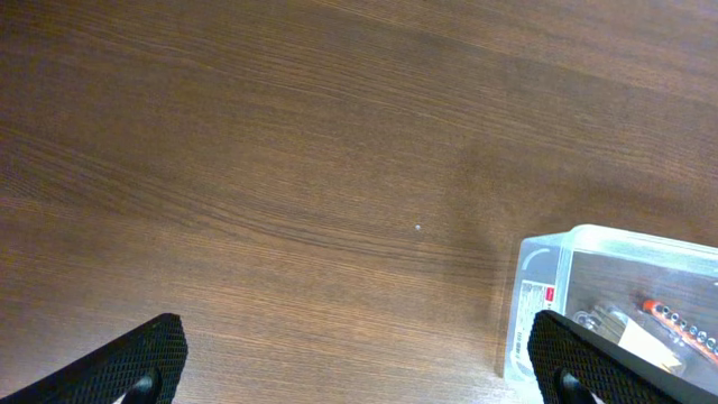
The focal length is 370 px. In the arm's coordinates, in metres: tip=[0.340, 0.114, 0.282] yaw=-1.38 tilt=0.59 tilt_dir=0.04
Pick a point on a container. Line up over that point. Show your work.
Container: at (589, 268)
Going straight down, the gripper lands at: (331, 270)
Offset right in the image ≈ 0.297 m
Offset up in the image ≈ 0.002 m
Image right, in the arm's axes = (cos(yaw), sin(yaw)) = (cos(-1.38), sin(-1.38)) = (0.190, -0.982)
Image up, in the arm's axes = (-sin(yaw), cos(yaw)) = (0.982, 0.190)
Move = offset right · image right + offset up · image up = 0.297 · (0.190, -0.982) + 0.002 · (0.982, 0.190) = (0.058, -0.291) m
Goal = tip + move = (0.340, 0.114) + (0.058, -0.291) = (0.398, -0.177) m
Distance to move = √(0.058² + (-0.291)²) = 0.297 m
Already lined up (within 0.02 m)? 0.297 ≥ 0.02, so no
